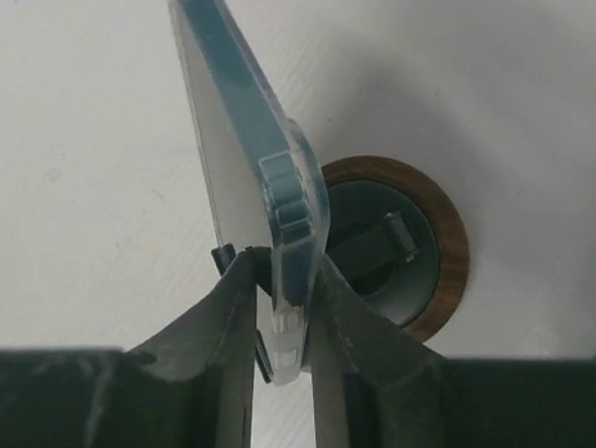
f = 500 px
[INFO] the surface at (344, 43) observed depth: 23.8 cm
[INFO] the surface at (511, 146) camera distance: 21.4 cm
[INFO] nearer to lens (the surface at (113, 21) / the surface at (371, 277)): The surface at (371, 277)
